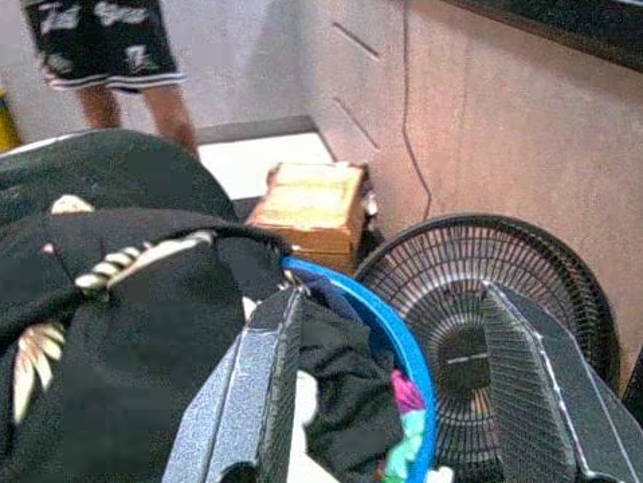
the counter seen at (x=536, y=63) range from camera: 0.674 m
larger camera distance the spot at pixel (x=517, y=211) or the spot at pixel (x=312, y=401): the spot at pixel (x=517, y=211)
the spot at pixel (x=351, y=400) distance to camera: 0.290 m
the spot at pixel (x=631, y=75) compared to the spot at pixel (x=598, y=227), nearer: the spot at pixel (x=631, y=75)
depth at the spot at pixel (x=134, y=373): 0.251 m
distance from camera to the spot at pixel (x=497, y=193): 0.806 m
